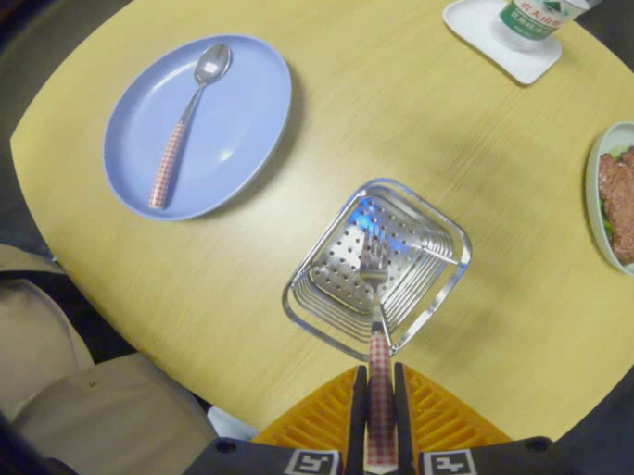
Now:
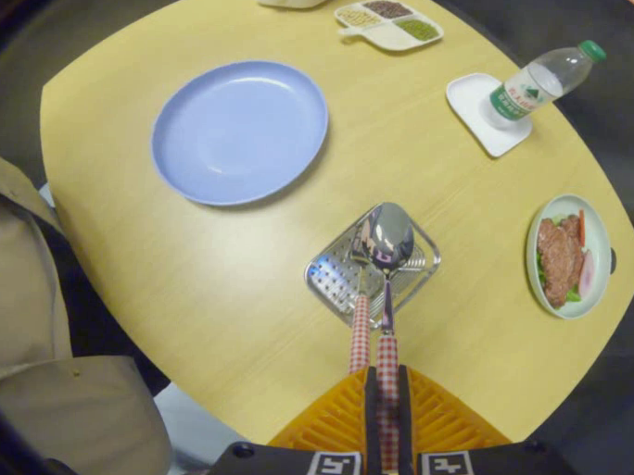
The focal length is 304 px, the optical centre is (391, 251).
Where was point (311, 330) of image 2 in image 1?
[337, 334]
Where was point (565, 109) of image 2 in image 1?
[592, 29]
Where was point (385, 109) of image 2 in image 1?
[368, 49]
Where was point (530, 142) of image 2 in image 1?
[564, 63]
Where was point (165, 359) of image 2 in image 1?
[194, 382]
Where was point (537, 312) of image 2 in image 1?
[604, 272]
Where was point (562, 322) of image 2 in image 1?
[632, 281]
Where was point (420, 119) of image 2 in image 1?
[417, 53]
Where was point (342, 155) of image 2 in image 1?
[326, 115]
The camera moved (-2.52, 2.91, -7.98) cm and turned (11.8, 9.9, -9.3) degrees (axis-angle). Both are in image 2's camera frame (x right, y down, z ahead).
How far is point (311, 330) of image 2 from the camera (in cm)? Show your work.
Match in image 1: (337, 334)
Lens distortion: too large to triangulate
Depth ≈ 31.4 cm
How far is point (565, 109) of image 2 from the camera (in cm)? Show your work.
Match in image 1: (592, 29)
Lens distortion: too large to triangulate
Depth ≈ 49.1 cm
